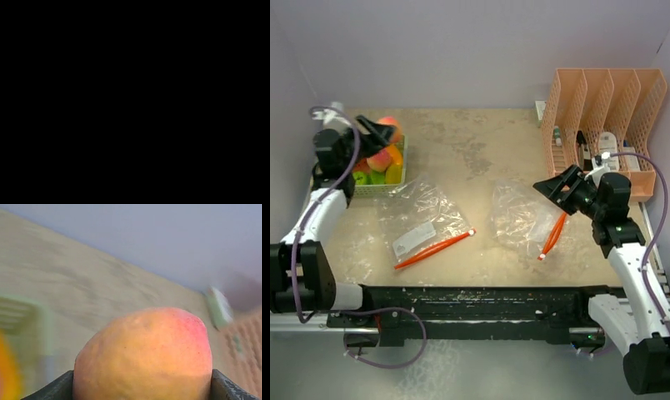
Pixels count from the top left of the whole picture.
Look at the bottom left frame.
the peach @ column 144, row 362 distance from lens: 4.2 inches
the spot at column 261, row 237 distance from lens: 23.1 inches
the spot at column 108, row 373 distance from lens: 4.2 inches
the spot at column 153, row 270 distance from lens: 25.1 inches
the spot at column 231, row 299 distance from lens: 31.5 inches
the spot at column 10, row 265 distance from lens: 16.5 inches
